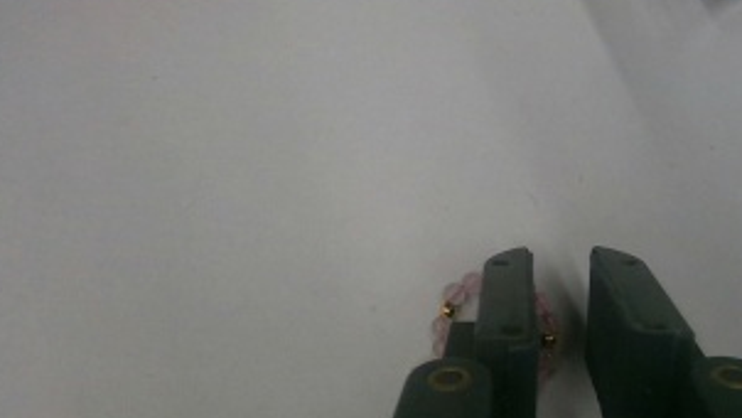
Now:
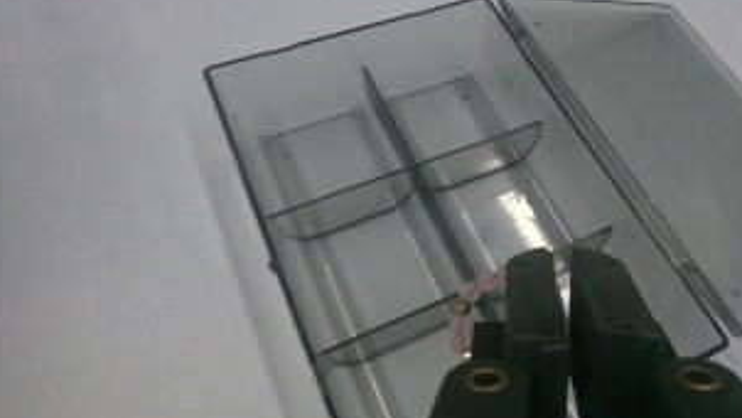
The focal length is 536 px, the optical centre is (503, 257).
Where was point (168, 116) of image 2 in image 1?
out of view
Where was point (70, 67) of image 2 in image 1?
out of view
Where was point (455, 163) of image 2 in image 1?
out of view
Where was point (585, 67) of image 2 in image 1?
out of view
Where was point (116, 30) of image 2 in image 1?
out of view
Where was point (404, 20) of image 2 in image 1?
out of view
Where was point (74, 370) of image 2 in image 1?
out of view
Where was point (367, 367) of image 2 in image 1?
out of view
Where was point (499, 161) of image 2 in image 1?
out of view
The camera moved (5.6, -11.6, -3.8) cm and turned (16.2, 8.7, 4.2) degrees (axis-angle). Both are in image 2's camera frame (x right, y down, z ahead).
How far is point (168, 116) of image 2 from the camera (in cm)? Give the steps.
Same point in image 1: out of view, so can't triangulate
Estimated depth ~ 25.0 cm
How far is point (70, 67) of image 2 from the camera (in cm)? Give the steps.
Same point in image 1: out of view, so can't triangulate
Estimated depth ~ 25.6 cm
